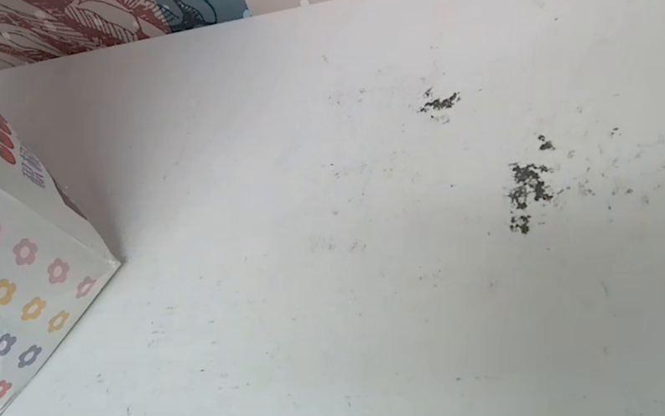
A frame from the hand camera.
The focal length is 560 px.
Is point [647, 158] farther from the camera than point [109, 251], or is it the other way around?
point [109, 251]
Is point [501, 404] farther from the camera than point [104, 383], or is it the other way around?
point [104, 383]
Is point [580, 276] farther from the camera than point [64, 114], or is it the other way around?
point [64, 114]
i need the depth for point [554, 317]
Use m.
0.29
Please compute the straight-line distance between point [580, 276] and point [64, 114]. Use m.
0.46
